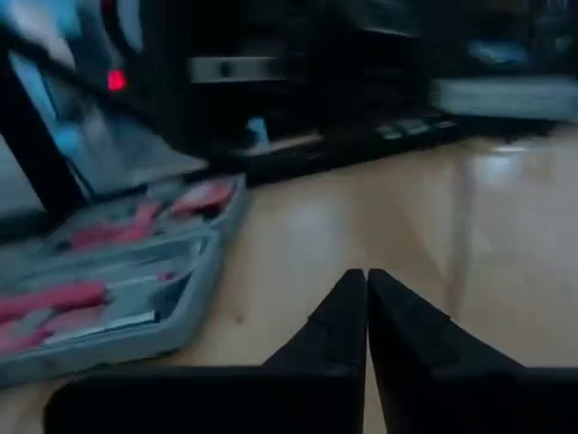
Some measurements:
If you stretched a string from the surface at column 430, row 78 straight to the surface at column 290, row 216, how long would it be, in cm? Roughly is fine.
24
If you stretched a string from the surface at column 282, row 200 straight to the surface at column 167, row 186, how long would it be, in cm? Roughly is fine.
16
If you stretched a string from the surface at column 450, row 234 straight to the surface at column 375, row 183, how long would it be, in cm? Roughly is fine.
13
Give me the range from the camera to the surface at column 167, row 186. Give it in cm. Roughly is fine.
49
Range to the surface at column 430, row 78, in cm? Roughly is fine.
15
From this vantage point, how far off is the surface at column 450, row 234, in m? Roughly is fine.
0.28
